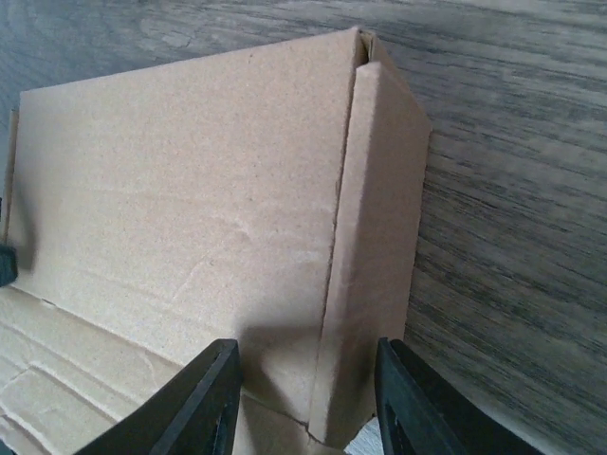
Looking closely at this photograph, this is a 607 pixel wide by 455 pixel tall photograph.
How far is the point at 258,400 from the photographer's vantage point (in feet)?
0.285

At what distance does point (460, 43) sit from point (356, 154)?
70 mm

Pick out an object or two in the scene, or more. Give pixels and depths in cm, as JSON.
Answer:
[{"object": "end wall", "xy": [375, 256], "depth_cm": 8.6}, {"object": "top panel", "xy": [190, 199], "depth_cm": 10.2}]

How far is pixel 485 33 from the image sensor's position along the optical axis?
0.112m

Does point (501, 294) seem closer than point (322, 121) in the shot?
No

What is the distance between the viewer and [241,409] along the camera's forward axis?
0.090m

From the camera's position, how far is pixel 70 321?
13.4 centimetres

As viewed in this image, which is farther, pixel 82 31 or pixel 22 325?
pixel 82 31

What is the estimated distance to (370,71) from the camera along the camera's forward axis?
7.7 cm

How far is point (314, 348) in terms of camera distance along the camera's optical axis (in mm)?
79

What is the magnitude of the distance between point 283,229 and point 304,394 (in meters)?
0.036

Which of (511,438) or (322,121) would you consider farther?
(322,121)

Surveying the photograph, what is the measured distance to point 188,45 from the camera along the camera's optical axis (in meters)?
0.184

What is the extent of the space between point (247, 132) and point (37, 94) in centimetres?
12.6

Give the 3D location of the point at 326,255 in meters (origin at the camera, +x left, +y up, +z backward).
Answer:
(-0.005, -0.006, -0.078)

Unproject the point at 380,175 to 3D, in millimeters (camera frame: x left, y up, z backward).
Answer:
(-18, 12, -82)

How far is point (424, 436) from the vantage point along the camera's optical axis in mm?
66

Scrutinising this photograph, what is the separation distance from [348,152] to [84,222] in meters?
0.105
